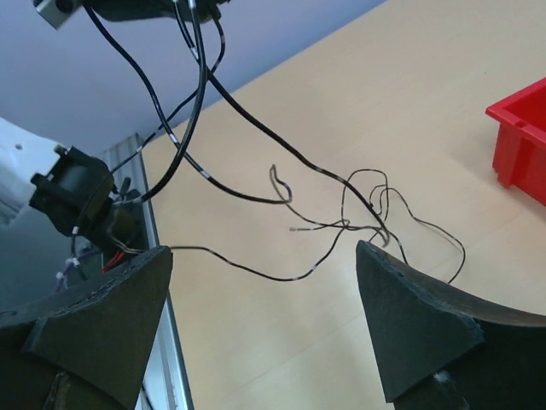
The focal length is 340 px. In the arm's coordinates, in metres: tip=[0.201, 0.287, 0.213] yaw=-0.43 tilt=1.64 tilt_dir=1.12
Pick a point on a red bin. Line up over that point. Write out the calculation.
Red bin: at (520, 151)
Going straight down, the gripper lands at: (346, 380)
Error right in the picture ≈ 0.188 m
Error up in the picture ≈ 0.146 m
Picture right, in the arm's axes = (cos(yaw), sin(yaw)) = (cos(-0.43), sin(-0.43)) = (0.909, -0.417)
Picture up, in the arm's axes = (-sin(yaw), cos(yaw)) = (0.417, 0.909)
Move = error right * picture right + error up * picture up = 0.188 * (0.909, -0.417) + 0.146 * (0.417, 0.909) = (0.232, 0.054) m
New position = tip + move = (0.201, 0.287) + (0.232, 0.054) = (0.433, 0.341) m
Distance to move = sqrt(0.232^2 + 0.054^2) = 0.238 m
Lined up before the move (within 0.02 m)? 0.238 >= 0.02, so no
